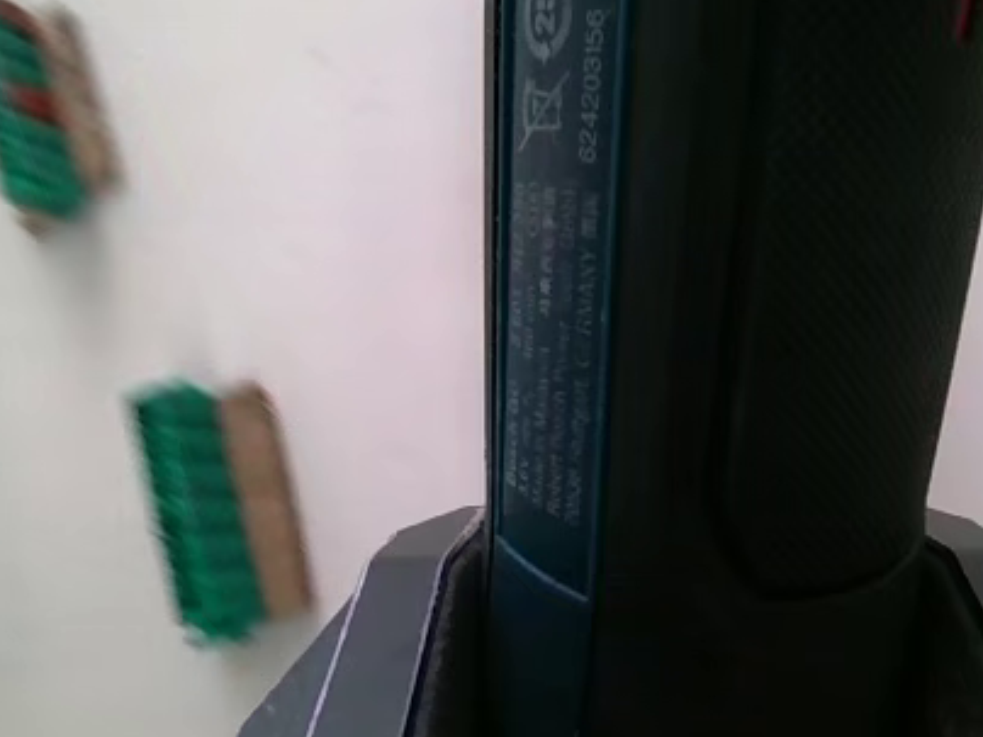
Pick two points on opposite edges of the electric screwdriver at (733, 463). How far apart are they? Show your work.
Actual size ~ 3.2 cm
Edges: (490, 460), (931, 466)
Apparent size = sqrt((931 - 490)**2 + (466 - 460)**2) = 441 px
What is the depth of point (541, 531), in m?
0.068
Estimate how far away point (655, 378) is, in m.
0.060
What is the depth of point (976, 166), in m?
0.062
